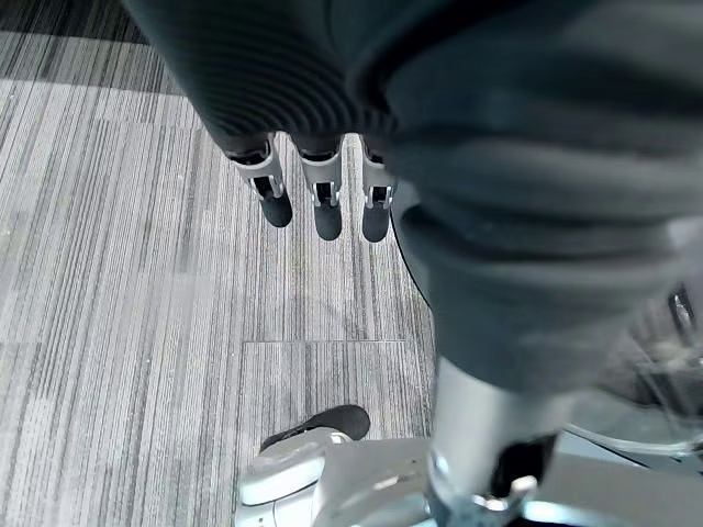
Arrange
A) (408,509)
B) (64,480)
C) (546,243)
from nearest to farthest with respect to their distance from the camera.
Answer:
(546,243), (408,509), (64,480)

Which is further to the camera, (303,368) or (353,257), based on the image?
(353,257)

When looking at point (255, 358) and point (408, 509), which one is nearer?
point (408, 509)

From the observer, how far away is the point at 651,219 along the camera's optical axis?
55 millimetres

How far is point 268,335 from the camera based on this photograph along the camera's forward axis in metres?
0.600

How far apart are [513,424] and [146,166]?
0.770 meters

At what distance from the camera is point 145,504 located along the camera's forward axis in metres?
0.494

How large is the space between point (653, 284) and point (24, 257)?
2.617ft

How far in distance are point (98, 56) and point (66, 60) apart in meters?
0.061

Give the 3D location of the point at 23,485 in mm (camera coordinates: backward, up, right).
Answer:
(-475, -285, -470)

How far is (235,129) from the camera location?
0.083 meters

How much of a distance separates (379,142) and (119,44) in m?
0.975

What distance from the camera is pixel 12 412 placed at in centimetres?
50.1

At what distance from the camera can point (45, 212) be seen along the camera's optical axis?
60.3 cm

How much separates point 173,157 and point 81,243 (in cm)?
22.5

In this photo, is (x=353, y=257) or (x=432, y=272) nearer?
(x=432, y=272)

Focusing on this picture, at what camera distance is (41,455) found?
491 millimetres

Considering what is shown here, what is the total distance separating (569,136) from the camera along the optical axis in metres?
0.050

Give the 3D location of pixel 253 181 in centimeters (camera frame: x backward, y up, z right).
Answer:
(-13.7, 4.0, -4.2)

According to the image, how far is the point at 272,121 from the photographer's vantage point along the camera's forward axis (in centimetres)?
7.9

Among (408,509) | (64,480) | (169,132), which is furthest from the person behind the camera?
(169,132)

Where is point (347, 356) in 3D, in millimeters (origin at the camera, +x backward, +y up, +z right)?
(-612, -131, -21)

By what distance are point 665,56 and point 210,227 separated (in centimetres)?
68.4
